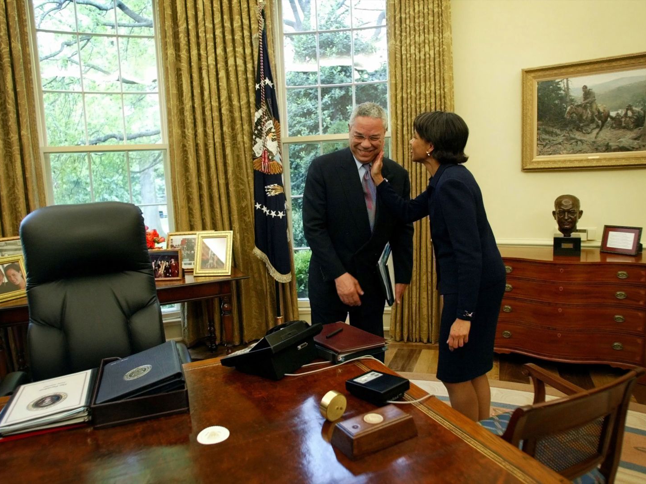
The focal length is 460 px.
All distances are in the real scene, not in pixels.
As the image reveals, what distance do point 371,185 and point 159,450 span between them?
1410 millimetres

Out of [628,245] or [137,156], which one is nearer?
[628,245]

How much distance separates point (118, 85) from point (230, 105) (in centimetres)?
87

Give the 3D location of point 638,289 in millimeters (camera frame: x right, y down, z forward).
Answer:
(1852, 277, 2718)

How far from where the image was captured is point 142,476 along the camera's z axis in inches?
36.7

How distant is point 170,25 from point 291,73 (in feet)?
3.16

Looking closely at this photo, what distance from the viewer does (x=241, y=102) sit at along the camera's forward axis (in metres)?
3.53

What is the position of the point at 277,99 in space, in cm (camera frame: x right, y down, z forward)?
(-36, -115, 372)

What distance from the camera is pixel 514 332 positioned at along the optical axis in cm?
310

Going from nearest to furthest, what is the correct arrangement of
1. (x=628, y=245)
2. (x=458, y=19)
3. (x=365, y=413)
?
(x=365, y=413) → (x=628, y=245) → (x=458, y=19)

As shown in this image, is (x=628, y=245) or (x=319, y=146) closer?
(x=628, y=245)

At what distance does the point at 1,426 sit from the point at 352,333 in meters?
1.03

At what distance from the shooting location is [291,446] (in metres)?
1.02

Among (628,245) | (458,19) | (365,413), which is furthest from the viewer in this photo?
(458,19)

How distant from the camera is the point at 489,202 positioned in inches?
140

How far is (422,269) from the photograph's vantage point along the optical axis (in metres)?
3.59

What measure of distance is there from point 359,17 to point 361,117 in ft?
7.01

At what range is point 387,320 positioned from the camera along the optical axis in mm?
3879

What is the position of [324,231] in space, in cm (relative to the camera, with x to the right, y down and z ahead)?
(1, -5, 207)

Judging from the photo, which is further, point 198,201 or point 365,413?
point 198,201

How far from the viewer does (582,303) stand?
2848 millimetres

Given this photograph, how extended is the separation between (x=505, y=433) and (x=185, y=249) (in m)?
2.77

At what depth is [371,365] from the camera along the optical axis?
146cm
